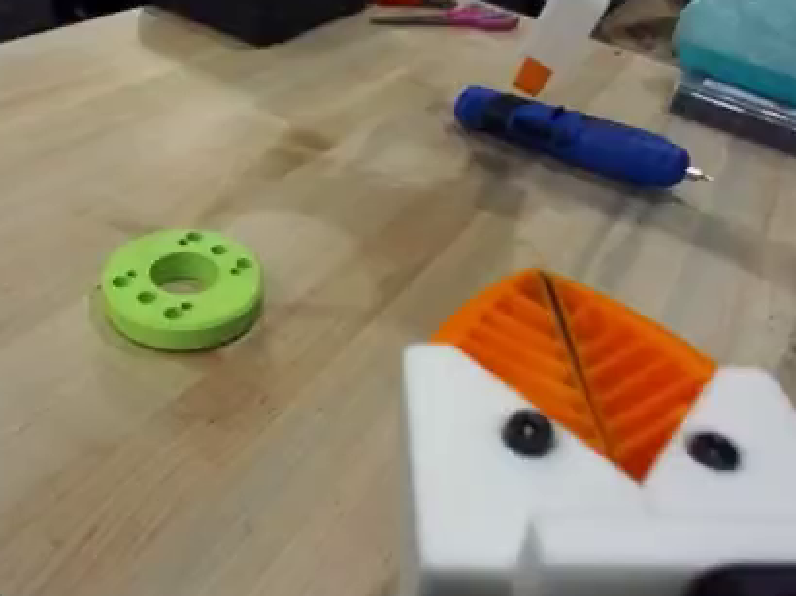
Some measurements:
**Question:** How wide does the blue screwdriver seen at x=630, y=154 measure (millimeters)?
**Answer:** approx. 42 millimeters

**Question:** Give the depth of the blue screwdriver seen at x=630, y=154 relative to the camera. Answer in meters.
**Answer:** approx. 0.592 meters

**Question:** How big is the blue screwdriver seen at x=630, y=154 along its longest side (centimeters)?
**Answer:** approx. 23.5 centimeters

